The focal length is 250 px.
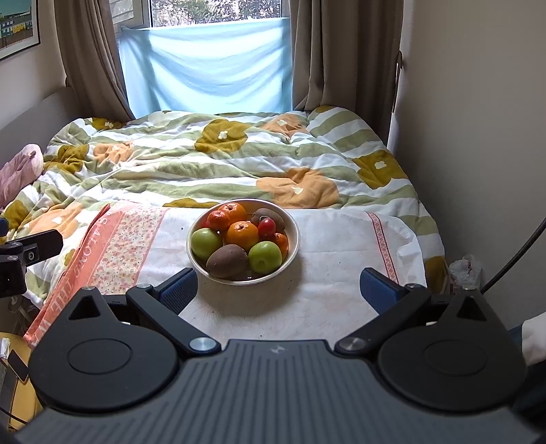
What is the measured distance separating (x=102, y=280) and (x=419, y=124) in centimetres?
135.5

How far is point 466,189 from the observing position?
758 mm

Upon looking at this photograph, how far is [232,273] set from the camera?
0.372 metres

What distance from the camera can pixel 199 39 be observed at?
1.264 metres

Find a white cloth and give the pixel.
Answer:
(334, 246)

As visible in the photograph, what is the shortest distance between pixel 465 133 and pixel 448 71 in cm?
28.7

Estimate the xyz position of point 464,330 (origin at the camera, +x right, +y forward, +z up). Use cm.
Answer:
(5.4, 5.1, -3.4)

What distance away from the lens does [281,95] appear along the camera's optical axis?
1516 millimetres

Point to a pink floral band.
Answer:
(123, 246)

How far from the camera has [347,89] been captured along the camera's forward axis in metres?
1.226

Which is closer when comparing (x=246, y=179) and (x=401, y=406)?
(x=401, y=406)

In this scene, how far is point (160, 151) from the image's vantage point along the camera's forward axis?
1050mm

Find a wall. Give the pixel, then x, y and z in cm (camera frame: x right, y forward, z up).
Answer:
(478, 136), at (71.5, 65.9, 26.0)

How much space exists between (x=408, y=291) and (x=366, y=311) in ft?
1.030

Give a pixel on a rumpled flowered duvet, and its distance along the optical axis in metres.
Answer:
(204, 160), 0.991 metres

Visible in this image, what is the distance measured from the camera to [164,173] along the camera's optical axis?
3.091 feet

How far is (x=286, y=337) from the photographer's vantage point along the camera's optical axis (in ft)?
1.091

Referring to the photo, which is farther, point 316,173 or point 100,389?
point 316,173

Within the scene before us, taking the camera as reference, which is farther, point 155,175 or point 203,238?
point 155,175

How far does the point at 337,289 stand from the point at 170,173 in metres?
0.804

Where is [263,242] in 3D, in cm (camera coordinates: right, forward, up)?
(-1.9, 39.9, -5.1)
